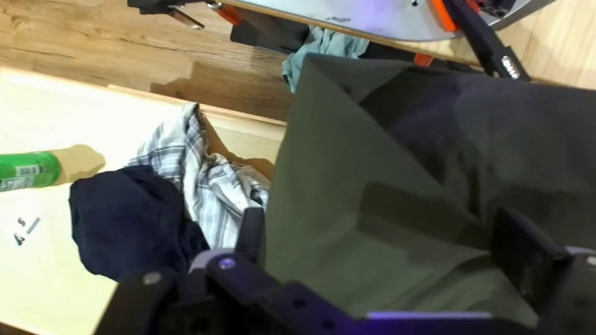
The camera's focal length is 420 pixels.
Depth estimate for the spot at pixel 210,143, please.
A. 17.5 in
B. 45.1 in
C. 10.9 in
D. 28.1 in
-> D
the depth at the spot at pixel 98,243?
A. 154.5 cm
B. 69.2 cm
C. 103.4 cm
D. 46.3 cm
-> B
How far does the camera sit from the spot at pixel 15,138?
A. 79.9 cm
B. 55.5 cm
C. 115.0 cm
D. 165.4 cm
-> A
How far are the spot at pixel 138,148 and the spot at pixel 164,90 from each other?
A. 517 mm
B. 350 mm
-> A
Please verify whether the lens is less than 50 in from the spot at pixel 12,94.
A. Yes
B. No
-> A
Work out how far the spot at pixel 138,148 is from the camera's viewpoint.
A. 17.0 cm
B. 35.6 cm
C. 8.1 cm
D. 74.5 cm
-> D
